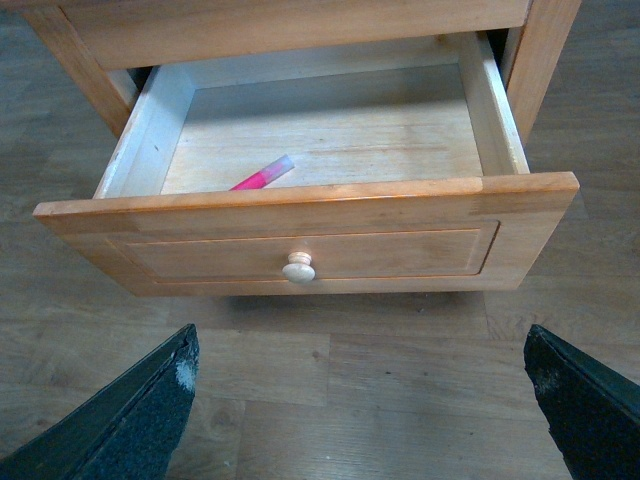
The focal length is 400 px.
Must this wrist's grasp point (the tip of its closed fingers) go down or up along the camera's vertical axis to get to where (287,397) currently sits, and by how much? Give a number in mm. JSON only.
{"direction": "down", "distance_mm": 204}

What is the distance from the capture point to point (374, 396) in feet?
1.883

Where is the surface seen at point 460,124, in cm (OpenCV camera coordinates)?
(14.5, -12.5, 41.1)

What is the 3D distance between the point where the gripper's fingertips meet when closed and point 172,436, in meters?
0.047

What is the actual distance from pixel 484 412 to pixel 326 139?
1.391 ft

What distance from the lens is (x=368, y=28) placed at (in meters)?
0.321

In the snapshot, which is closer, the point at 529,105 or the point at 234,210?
the point at 234,210

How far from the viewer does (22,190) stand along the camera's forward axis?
918mm

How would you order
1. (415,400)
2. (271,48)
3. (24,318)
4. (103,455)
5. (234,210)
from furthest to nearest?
1. (24,318)
2. (415,400)
3. (271,48)
4. (234,210)
5. (103,455)

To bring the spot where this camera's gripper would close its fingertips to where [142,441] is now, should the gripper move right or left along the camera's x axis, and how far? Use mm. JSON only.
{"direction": "left", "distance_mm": 41}

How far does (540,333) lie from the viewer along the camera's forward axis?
0.093 metres

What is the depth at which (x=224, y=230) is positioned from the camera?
28.3 centimetres

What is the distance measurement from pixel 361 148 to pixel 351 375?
34.5 centimetres

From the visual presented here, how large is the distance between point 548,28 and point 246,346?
55.6 cm

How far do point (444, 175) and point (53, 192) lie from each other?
0.896m

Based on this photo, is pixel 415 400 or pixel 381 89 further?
pixel 415 400

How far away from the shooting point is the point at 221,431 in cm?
57.7

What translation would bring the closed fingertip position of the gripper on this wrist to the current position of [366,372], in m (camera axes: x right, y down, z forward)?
(0.061, 0.168, 0.493)

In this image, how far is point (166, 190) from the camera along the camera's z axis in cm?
42.4

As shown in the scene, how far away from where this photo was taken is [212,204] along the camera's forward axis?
0.258 metres

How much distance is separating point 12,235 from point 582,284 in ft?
3.608

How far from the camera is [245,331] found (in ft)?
2.143

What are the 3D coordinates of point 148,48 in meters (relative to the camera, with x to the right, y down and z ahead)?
(-0.152, -0.174, 0.349)

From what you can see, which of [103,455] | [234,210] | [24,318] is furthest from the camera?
[24,318]

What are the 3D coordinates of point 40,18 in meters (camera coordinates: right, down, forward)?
(-0.231, -0.187, 0.326)

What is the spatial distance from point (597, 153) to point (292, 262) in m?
0.733

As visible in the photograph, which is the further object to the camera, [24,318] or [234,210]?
[24,318]
